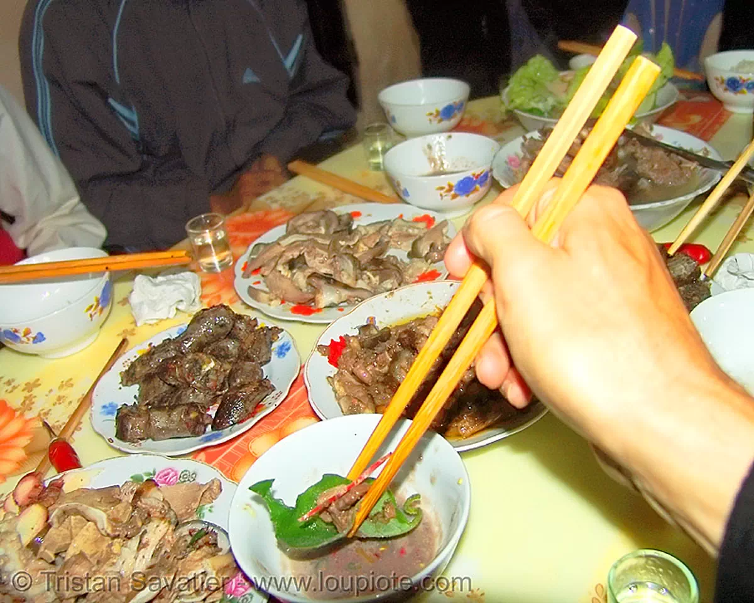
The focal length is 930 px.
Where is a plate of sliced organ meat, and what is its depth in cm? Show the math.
Pixel: (340, 260)
Edges: (235, 286), (453, 231)
Span in pixels = sqrt((453 - 235)**2 + (286 - 231)**2) = 225 px
True span ~ 18.4 cm
Depth = focal length * true span / span in pixels = 930 * 18.4 / 225 = 76.1 cm
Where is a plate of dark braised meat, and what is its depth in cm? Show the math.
Pixel: (389, 355)
Edges: (322, 335), (535, 421)
Span in pixels = sqrt((535 - 322)**2 + (421 - 335)**2) = 230 px
True span ~ 15.3 cm
Depth = focal length * true span / span in pixels = 930 * 15.3 / 230 = 61.9 cm
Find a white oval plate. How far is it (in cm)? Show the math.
Pixel: (387, 316)
Edges: (327, 328), (546, 411)
Span in pixels = sqrt((546 - 327)**2 + (411 - 328)**2) = 234 px
True span ~ 16.7 cm
Depth = focal length * true span / span in pixels = 930 * 16.7 / 234 = 66.4 cm
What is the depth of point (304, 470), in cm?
54.6
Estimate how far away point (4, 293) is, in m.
0.768
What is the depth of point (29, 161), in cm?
99.0
